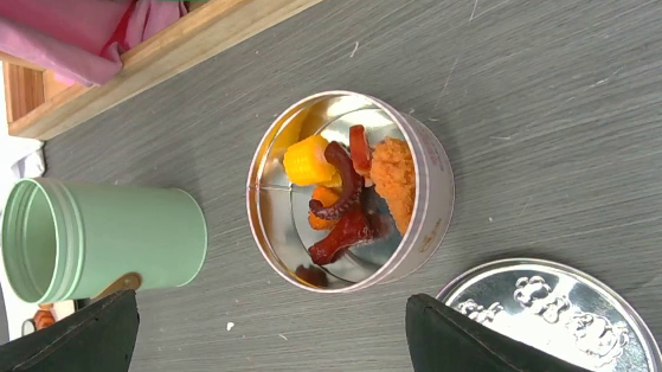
(1) Suppose the image is cut in two down the middle and only the right piece is saved. Is the silver lid at <545, 305> in the saved piece?
Solution: yes
(2) Pulling a blind down over this picture from the top, which disappears first: the food at <392, 172> or the silver lid at <545, 305>?
Solution: the food
(3) Is the statement 'the silver lid at <545, 305> is to the left of the gripper, as the camera sees it' true or false?
Solution: false
